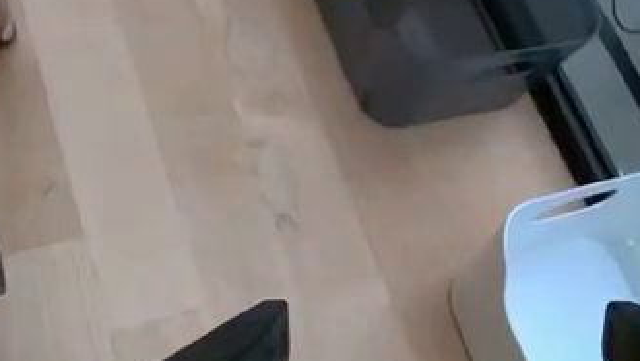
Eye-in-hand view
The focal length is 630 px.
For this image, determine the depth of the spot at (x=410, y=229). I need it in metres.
0.363 metres
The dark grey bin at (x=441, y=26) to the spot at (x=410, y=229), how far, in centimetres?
16.1 centimetres
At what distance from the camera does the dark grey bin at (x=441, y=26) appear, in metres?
0.440 metres
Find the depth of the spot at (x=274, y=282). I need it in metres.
0.330 metres
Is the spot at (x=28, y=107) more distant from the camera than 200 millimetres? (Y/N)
Y
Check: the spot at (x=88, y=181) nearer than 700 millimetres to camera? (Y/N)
Y
